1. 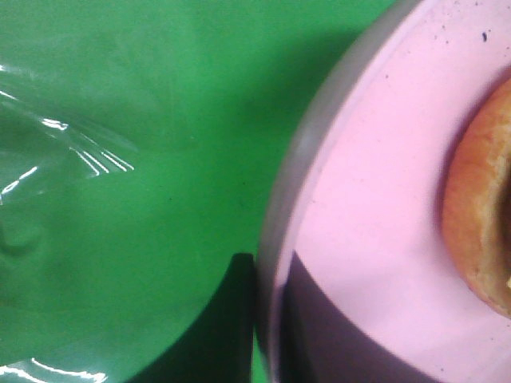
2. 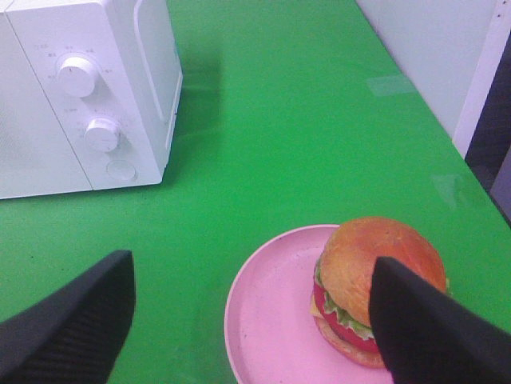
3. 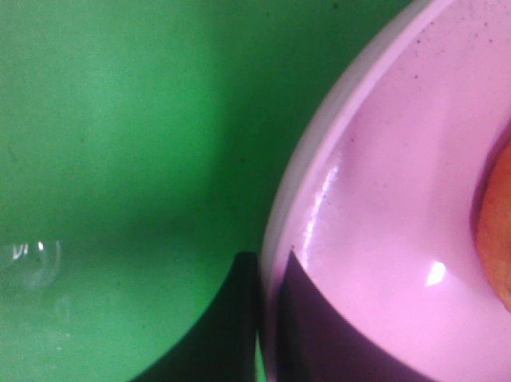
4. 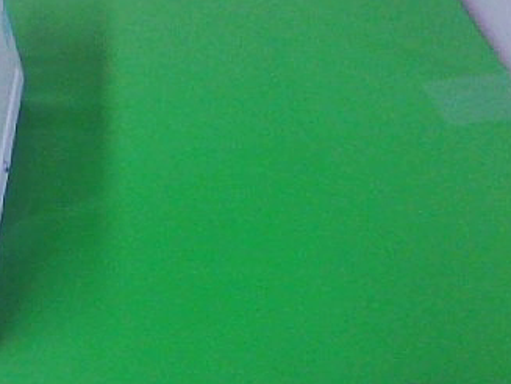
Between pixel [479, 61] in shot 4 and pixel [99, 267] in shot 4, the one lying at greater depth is pixel [479, 61] in shot 4.
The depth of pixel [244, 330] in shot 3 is 0.08 m.
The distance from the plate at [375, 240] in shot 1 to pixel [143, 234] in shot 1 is 0.11 m.
